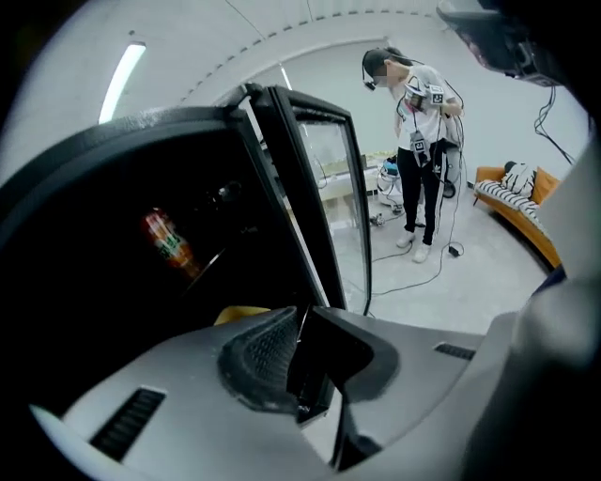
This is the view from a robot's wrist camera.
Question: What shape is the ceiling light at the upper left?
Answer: It is a long, narrow strip.

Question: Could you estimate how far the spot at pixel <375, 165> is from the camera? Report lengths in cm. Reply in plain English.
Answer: The camera is 212.9 cm from the spot at pixel <375, 165>.

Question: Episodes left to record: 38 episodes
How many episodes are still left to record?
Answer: 38 episodes

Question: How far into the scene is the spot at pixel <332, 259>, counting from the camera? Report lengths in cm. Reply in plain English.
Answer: Estimated at 25.9 cm.

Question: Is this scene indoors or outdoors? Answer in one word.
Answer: Indoors

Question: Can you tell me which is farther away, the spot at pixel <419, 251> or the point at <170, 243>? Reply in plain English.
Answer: The more distant is the spot at pixel <419, 251>.

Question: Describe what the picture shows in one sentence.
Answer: A robot's gripper is in front of a dark cabinet with its glass door open and a bottle-like item inside, while a person wearing a headset and wired equipment stands in a white room near an orange sofa.

